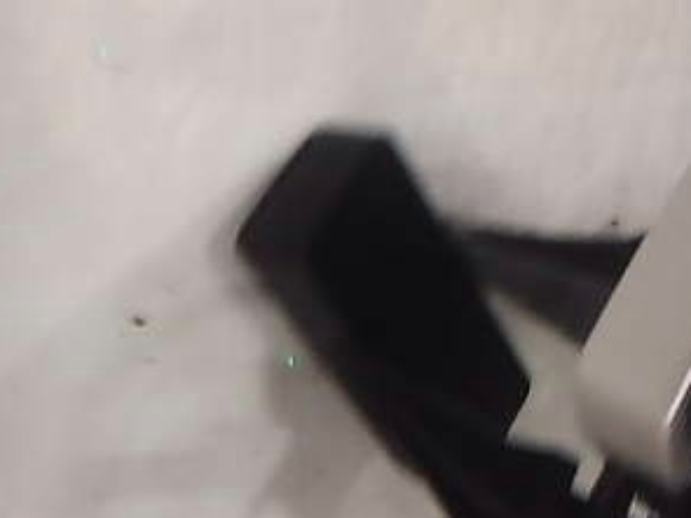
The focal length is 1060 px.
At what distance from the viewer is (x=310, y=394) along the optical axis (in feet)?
1.156

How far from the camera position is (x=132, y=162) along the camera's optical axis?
0.287 metres

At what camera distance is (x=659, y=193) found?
39.2 cm

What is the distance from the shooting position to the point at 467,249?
33.6 cm

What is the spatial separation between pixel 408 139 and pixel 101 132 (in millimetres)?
98

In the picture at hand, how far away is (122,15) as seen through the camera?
270 mm

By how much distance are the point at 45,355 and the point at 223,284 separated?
0.056 metres

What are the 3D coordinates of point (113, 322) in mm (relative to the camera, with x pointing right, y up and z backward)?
(-67, -18, -303)

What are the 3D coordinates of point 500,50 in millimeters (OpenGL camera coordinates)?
(48, 65, -333)

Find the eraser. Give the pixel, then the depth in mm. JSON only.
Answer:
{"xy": [380, 280], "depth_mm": 314}

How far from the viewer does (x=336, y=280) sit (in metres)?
0.306

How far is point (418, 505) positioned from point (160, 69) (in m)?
0.200

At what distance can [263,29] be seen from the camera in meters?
0.290

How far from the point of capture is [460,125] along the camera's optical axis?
0.336 meters

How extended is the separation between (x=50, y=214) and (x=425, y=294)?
0.378 feet
